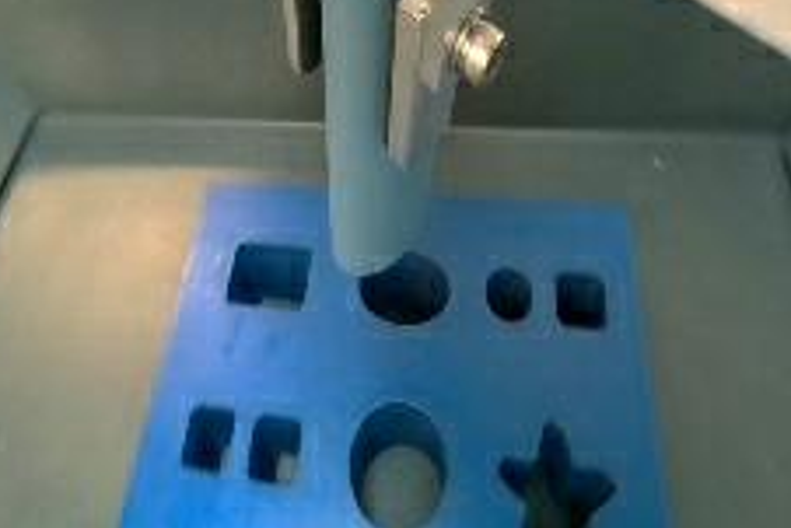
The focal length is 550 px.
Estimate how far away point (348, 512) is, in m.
0.233
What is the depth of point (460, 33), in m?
0.109
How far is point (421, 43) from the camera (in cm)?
11.0
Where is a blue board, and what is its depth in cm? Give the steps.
Pixel: (502, 354)
Edges: (148, 416), (649, 416)
Size in the image = 649 - 148 = 501 px
Actual size ≈ 22.9 cm
Depth = focal length · actual size / size in the image = 550 · 22.9 / 501 = 25.1 cm
